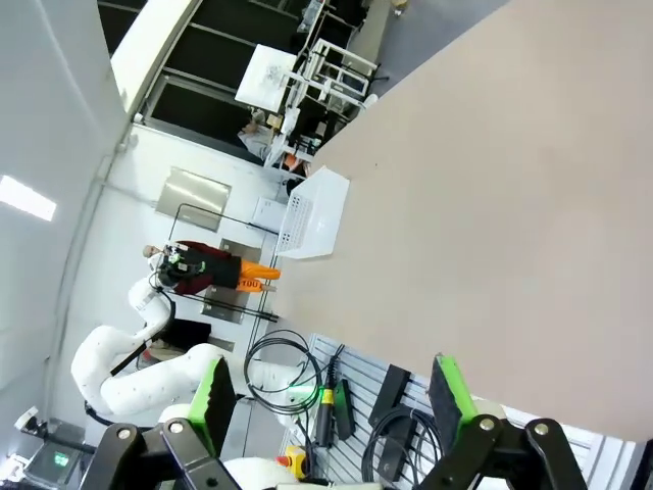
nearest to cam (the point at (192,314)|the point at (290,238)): point at (290,238)
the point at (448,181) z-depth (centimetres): 52
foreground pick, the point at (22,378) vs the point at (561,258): point at (561,258)
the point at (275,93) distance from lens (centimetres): 307
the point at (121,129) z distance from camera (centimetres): 368
